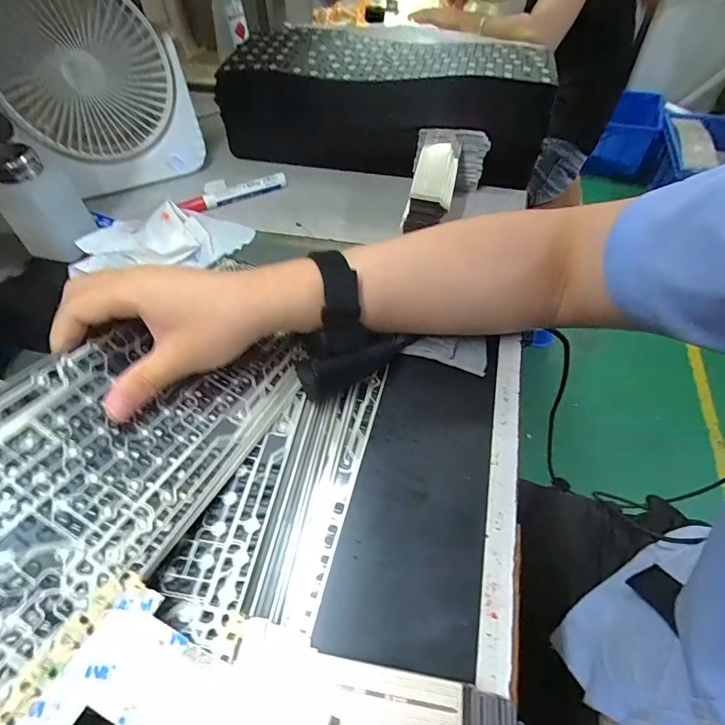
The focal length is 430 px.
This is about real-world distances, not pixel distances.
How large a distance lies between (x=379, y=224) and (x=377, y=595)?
15.55 inches

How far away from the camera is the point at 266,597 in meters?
0.24

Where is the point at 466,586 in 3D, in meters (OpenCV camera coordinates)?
(0.059, 0.127, 0.245)

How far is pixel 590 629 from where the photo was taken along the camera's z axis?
0.39 m

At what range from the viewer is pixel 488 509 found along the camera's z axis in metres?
0.28

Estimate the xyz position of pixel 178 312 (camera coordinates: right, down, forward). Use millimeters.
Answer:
(-112, -31, 264)

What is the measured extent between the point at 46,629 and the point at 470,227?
1.103 feet

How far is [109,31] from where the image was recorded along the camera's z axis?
43.2 cm

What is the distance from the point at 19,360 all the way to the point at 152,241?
0.535 feet

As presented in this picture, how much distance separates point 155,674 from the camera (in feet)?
0.66

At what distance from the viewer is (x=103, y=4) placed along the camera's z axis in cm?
41.6

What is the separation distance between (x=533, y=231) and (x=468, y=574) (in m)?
0.24

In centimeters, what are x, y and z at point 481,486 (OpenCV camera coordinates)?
(7.8, 8.1, 28.3)

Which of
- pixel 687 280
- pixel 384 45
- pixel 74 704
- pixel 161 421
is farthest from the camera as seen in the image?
pixel 384 45

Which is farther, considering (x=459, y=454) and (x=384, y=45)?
(x=384, y=45)

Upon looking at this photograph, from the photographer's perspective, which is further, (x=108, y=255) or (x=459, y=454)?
(x=108, y=255)

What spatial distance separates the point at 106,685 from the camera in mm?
192

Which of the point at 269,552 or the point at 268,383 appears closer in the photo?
the point at 269,552

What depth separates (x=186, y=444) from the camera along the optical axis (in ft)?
0.90

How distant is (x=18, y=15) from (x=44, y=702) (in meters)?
0.54

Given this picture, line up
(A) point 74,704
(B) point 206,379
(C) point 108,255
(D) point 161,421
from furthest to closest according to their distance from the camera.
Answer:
(C) point 108,255, (B) point 206,379, (D) point 161,421, (A) point 74,704

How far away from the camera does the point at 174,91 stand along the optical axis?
48.8cm
